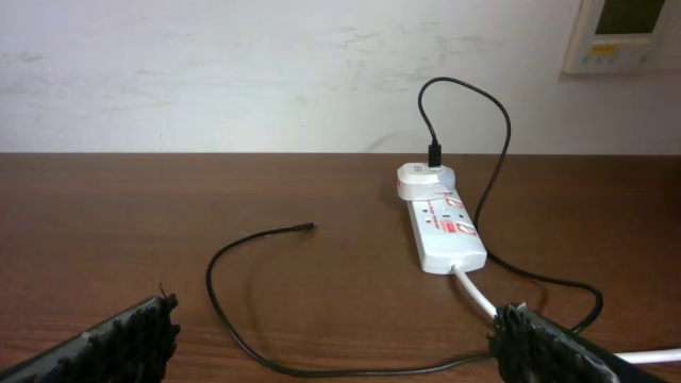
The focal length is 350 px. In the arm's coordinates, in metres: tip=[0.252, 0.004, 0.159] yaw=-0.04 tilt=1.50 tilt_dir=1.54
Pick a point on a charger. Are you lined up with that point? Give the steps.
Charger: pixel (213, 303)
Going straight down, the gripper lands: below the picture
Offset right in the picture ≈ -0.122 m
Offset up in the picture ≈ 0.161 m
Picture right, in the arm's axes = (cos(yaw), sin(yaw)) = (cos(-0.04), sin(-0.04)) = (0.999, -0.040)
Picture up, in the arm's axes = (-sin(yaw), cos(yaw)) = (0.040, 0.999)
Move = offset right × picture right + offset up × picture up = -0.122 × (0.999, -0.040) + 0.161 × (0.040, 0.999) = (-0.115, 0.166) m
New position = tip + move = (0.252, 0.004) + (-0.115, 0.166) = (0.137, 0.170) m
Length of the move = √((-0.115)² + 0.166²) = 0.202 m
Lined up (within 0.02 m)? 0.202 ≥ 0.02, so no
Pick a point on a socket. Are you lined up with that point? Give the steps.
Socket: pixel (445, 230)
Going straight down, the gripper lands: below the picture
Offset right in the picture ≈ 0.109 m
Offset up in the picture ≈ 0.239 m
Picture right, in the arm's axes = (cos(yaw), sin(yaw)) = (cos(-0.04), sin(-0.04)) = (0.999, -0.040)
Picture up, in the arm's axes = (-sin(yaw), cos(yaw)) = (0.040, 0.999)
Move = offset right × picture right + offset up × picture up = 0.109 × (0.999, -0.040) + 0.239 × (0.040, 0.999) = (0.118, 0.234) m
New position = tip + move = (0.252, 0.004) + (0.118, 0.234) = (0.370, 0.238) m
Length of the move = √(0.118² + 0.234²) = 0.262 m
Lined up (within 0.02 m)? 0.262 ≥ 0.02, so no
